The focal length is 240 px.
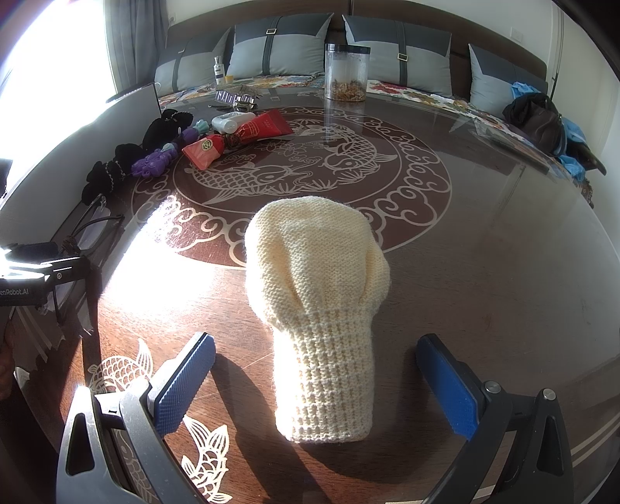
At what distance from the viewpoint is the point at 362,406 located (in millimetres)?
75

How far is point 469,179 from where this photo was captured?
0.696 feet

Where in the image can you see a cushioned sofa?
(295, 47)

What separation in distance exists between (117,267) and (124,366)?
3.32 inches

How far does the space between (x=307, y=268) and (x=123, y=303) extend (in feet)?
0.449

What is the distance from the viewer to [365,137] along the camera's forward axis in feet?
0.840

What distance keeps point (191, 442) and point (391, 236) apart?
0.565 feet

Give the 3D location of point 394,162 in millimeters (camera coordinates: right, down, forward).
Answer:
(83, -106, 219)

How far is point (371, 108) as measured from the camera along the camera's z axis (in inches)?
13.46

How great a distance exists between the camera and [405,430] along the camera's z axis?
0.284 feet

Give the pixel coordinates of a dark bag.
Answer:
(543, 118)

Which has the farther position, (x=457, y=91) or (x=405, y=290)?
(x=457, y=91)

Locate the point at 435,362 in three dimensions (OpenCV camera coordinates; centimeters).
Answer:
(5.2, 4.1, 8.7)

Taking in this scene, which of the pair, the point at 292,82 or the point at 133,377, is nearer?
the point at 133,377

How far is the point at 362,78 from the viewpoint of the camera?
0.336 meters

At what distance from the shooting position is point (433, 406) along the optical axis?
9.2 cm

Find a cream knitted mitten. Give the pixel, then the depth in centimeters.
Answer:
(316, 310), 8.3 centimeters

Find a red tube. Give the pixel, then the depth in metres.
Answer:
[264, 126], 0.234 metres

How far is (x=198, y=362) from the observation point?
0.089m

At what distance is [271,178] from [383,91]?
0.835 metres

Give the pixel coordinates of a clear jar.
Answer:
[347, 72]

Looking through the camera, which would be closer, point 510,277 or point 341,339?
point 341,339
